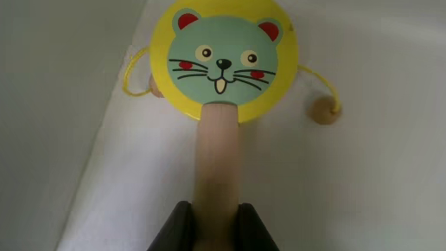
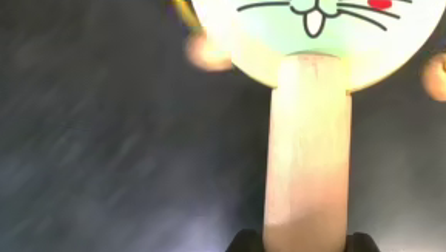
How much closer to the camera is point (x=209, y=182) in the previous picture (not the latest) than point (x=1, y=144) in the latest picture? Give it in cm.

13.8cm

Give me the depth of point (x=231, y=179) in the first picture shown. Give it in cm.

8.8cm

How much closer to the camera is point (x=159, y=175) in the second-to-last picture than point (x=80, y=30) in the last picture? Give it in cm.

11.4cm

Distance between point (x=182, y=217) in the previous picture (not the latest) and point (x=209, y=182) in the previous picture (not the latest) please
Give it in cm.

1.3cm

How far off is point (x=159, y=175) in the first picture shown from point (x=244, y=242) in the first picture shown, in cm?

4.6cm

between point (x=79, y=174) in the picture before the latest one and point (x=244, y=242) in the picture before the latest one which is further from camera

Point (x=79, y=174) in the picture before the latest one

